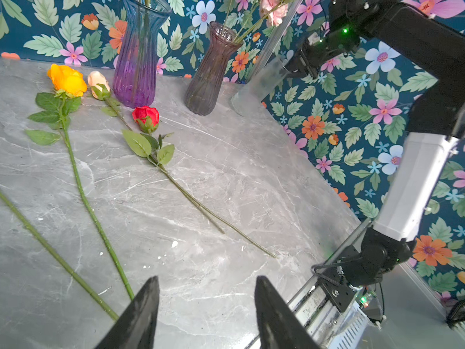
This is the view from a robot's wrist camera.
(1) Turning the camera which way, left or right, would succeed in moving the purple vase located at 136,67 toward the centre of the frame? Format: JSON
Solution: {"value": "left"}
(2) In a mirror-image copy of the picture, is the yellow rose located at 66,78 farther left than the purple vase? Format: JSON
Solution: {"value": "no"}
(3) If you covered the half of the photo that does show the yellow rose located at 66,78, which half would stay visible, left or right? Format: JSON
Solution: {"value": "right"}
